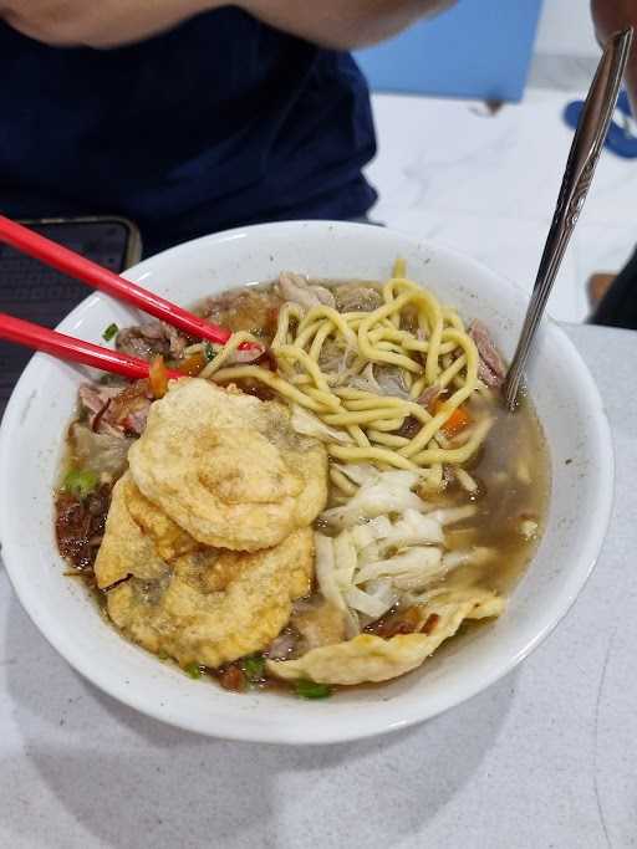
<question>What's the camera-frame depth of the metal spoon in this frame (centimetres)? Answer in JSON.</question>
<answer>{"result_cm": 38.1}</answer>
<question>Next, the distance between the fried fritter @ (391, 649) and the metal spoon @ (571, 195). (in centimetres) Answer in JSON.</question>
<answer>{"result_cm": 16.3}</answer>
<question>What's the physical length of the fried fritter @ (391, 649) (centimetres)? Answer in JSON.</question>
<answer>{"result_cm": 7.8}</answer>
